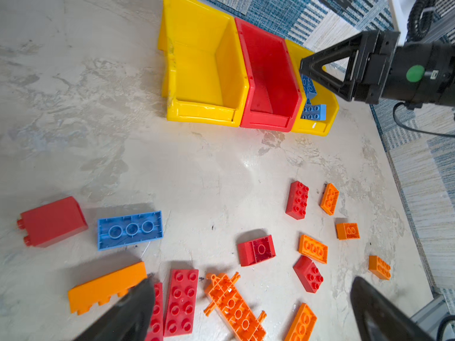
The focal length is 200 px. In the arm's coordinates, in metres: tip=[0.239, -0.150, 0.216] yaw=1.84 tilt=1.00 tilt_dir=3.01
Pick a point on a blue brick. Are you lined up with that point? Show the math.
Blue brick: at (130, 229)
Spot straight below the gripper: (173, 274)
Gap right in the picture: about -0.055 m
Gap up in the picture: about 0.046 m
Picture right, in the arm's axes = (cos(yaw), sin(yaw)) = (cos(1.84), sin(1.84)) = (-0.266, 0.964)
Picture up, in the arm's axes = (-sin(yaw), cos(yaw)) = (-0.964, -0.266)
Move = gap right * picture right + gap up * picture up = -0.055 * (-0.266, 0.964) + 0.046 * (-0.964, -0.266) = (-0.030, -0.065) m
Target = tip + move = (0.239, -0.150) + (-0.030, -0.065) = (0.209, -0.215) m
Length of the move = sqrt((-0.030)^2 + (-0.065)^2) = 0.072 m
Lined up (within 0.02 m)? 0.072 >= 0.02, so no
